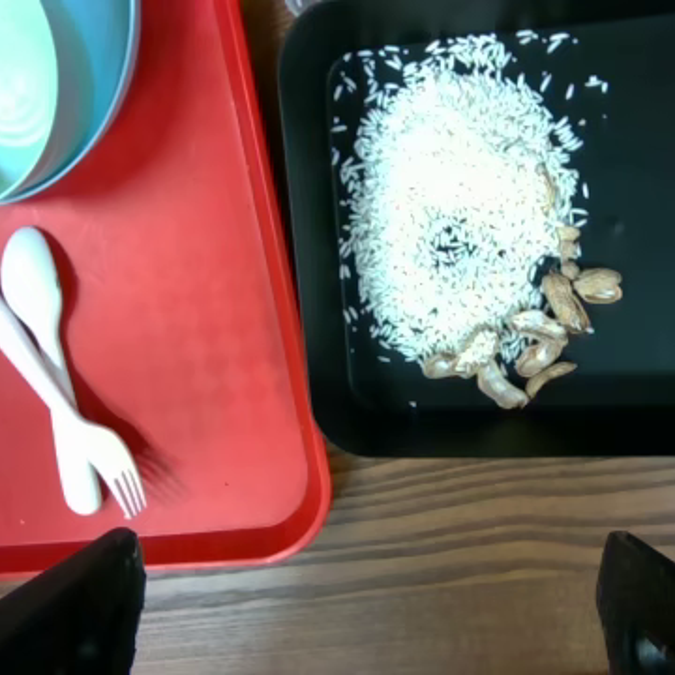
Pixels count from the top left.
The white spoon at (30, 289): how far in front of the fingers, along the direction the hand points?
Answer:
22 cm.
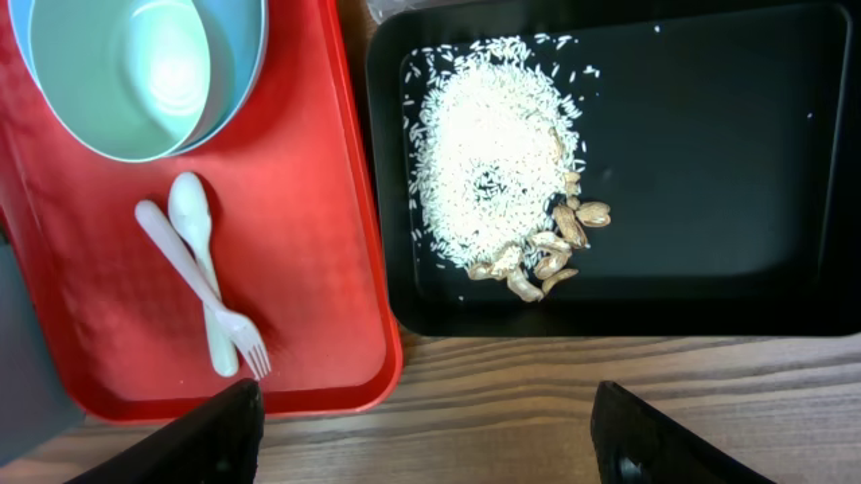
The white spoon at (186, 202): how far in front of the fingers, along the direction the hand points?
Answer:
22 cm.
